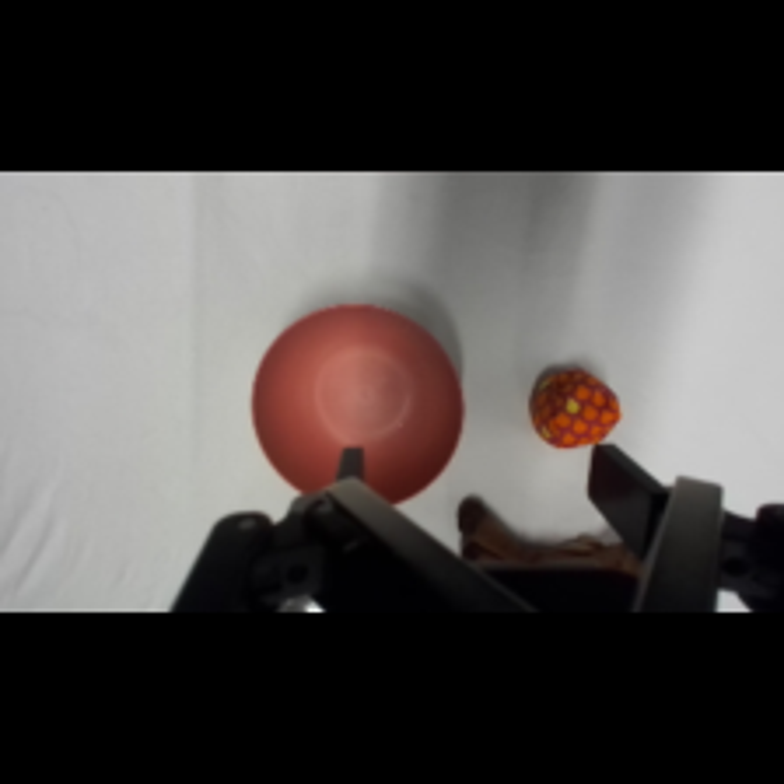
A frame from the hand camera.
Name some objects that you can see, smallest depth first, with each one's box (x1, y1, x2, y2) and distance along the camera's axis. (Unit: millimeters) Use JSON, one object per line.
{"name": "orange patterned ball", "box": [532, 371, 623, 448], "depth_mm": 337}
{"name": "red bowl", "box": [252, 304, 462, 504], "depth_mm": 394}
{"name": "brown object", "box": [458, 497, 640, 578], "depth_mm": 396}

